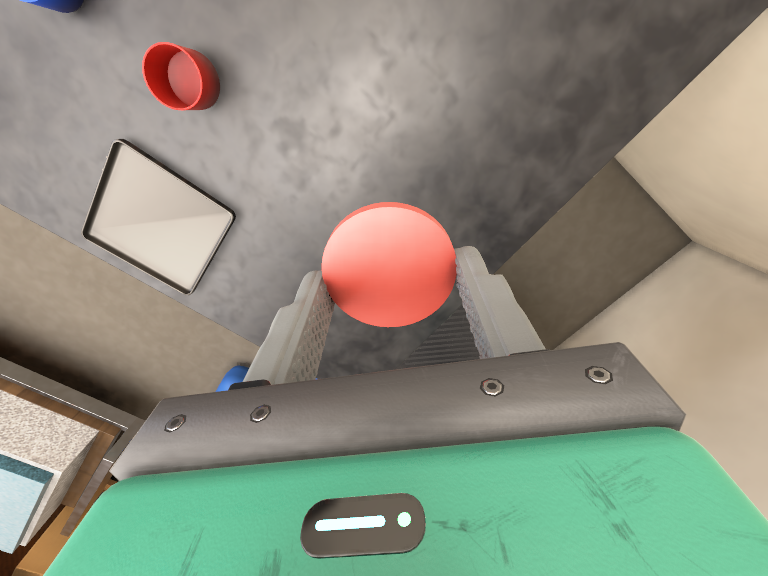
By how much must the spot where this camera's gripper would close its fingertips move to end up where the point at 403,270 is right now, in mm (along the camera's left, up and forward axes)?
(-5, 2, -11)

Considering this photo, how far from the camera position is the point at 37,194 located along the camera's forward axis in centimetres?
45.3

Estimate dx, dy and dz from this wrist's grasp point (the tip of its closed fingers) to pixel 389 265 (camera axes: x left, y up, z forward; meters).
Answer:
(0.001, 0.005, -0.012)

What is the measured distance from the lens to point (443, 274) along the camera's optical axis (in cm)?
15.4

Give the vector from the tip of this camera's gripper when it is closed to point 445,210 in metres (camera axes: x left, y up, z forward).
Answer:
(-0.079, 0.099, 0.290)

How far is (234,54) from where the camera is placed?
37.6 centimetres

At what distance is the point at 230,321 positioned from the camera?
0.55 meters

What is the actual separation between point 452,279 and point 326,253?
0.06 meters

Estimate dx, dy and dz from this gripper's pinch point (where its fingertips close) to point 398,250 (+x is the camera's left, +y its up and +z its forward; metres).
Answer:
(-0.003, 0.011, -0.016)

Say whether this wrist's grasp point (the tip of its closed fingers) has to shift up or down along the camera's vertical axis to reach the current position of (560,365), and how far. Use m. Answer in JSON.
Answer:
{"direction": "down", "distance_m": 0.022}

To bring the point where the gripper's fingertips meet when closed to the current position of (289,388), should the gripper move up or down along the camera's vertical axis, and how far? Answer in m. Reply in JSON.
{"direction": "down", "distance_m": 0.029}

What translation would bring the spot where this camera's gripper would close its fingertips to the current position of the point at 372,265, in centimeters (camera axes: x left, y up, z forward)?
(0.9, 0.5, -1.2)

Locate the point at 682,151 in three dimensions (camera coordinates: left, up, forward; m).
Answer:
(-0.681, 0.311, 0.772)

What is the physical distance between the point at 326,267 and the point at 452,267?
0.188ft

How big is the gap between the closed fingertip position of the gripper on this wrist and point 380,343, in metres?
0.41

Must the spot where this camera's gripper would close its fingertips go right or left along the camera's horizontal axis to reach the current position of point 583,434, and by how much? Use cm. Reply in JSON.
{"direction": "right", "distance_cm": 3.1}

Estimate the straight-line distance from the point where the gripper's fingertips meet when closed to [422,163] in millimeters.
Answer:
306

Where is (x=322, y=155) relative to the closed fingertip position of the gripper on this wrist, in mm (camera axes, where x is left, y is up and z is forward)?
(81, 161, 260)

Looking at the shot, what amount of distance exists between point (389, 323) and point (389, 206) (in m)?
0.06

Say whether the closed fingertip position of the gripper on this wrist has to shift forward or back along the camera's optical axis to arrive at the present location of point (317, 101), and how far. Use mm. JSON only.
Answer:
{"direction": "forward", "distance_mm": 232}
